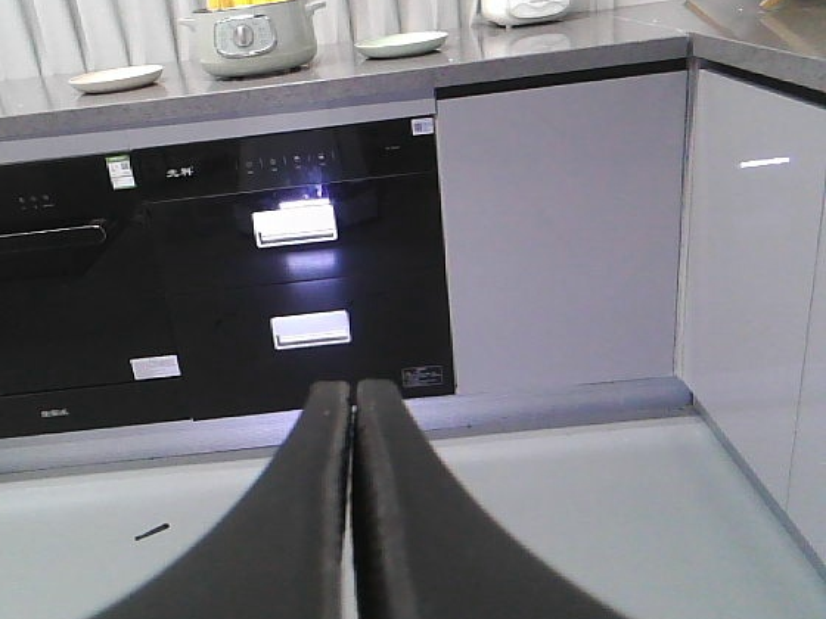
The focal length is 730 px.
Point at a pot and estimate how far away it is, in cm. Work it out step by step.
Location: (263, 39)
Opposite edges: (192, 46), (312, 31)
Size in the image = sqrt((312 - 192)^2 + (46 - 31)^2) = 121 px
Actual size: about 24.6 cm
Depth = focal length * actual size / size in the image = 730 * 24.6 / 121 = 148.4 cm
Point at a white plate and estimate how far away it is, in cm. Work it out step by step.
Location: (103, 77)
Opposite edges: (70, 85), (159, 74)
Size in the image = sqrt((159 - 70)^2 + (85 - 74)^2) = 90 px
Actual size: about 18.3 cm
Depth = focal length * actual size / size in the image = 730 * 18.3 / 90 = 148.4 cm
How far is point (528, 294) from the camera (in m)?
1.521
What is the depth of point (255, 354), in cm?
159.1
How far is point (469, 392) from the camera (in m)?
1.624
